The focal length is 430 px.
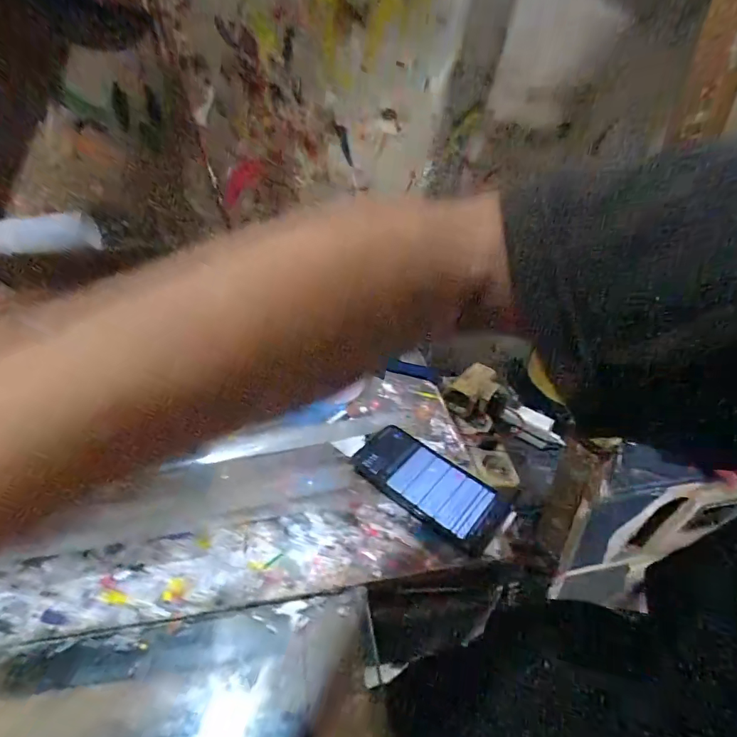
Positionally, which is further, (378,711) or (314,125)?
(314,125)

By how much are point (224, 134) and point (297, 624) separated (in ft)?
1.702

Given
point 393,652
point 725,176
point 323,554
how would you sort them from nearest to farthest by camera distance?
point 393,652, point 323,554, point 725,176

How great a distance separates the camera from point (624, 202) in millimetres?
487

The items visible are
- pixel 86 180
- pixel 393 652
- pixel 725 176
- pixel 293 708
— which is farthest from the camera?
pixel 86 180

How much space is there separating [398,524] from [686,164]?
0.465m

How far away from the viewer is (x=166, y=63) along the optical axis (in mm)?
448

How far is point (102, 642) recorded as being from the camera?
320mm

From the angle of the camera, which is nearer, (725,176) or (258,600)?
(258,600)

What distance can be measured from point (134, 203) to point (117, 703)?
20.09 inches

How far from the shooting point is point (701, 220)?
47.9cm

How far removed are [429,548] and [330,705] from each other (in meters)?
0.139

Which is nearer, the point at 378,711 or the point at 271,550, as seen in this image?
the point at 378,711

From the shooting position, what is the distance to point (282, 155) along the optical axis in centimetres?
52.4

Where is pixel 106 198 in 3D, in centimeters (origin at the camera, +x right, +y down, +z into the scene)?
(-32.0, -20.7, 52.1)

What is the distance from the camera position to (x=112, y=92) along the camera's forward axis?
45.6 centimetres

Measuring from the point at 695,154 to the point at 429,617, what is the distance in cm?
50.9

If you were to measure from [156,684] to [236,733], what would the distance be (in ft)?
0.225

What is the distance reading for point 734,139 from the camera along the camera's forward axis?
0.416m

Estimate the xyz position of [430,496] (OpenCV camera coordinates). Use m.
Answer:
(0.061, 0.127, 0.422)

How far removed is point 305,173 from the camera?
1.776 ft

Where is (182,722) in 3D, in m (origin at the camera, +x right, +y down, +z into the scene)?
(-0.127, 0.242, 0.292)

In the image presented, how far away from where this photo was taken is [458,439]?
49.8cm
